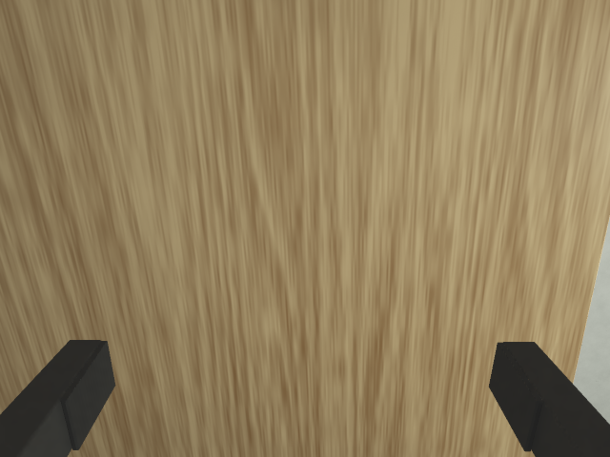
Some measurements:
foreground pick, the spot at (597,161) vs the spot at (607,360): The spot at (597,161).
Distance (the spot at (607,360), the spot at (592,353)): 6.8 centimeters.
the spot at (459,241) depth from viewpoint: 43.3 centimeters.
the spot at (34,360)-the spot at (592,353) closer to camera: The spot at (34,360).
the spot at (152,73) z-depth: 37.3 centimeters.
the spot at (519,222) camera range: 42.7 centimeters.
the spot at (459,241) to the spot at (34,360) straight line: 45.7 centimeters.
